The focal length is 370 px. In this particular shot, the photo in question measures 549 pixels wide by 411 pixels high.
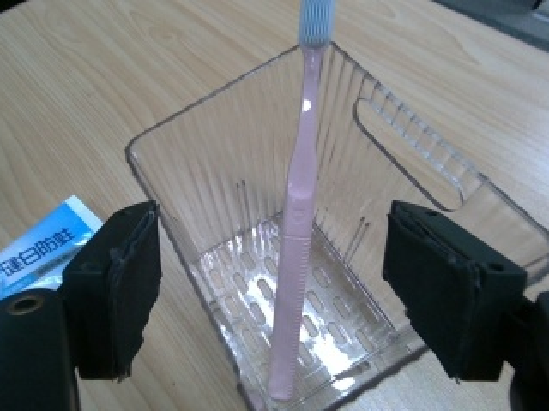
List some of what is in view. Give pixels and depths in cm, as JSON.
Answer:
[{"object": "pink toothbrush", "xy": [295, 232], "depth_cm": 15.3}]

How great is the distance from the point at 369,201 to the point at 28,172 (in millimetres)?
241

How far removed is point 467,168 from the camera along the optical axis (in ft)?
0.376

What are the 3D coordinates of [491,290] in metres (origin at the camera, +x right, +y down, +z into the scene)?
(0.039, 0.015, 0.071)

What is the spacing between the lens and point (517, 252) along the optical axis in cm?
11.1

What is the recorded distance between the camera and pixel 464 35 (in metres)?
0.326

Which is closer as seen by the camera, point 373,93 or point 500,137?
point 373,93

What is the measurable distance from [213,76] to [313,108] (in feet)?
0.585

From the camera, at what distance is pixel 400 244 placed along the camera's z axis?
0.095 metres

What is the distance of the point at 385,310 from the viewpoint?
20.6 cm

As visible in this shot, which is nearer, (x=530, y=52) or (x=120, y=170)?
(x=120, y=170)

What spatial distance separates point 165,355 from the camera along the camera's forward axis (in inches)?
7.71

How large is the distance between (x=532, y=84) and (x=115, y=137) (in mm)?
316

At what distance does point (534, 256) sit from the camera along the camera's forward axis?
10.6 cm

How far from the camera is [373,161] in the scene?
153 mm

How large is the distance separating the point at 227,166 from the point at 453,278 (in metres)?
0.117

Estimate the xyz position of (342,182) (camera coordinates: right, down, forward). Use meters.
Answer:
(0.031, -0.011, 0.180)

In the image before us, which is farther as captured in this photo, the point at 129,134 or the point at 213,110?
the point at 129,134
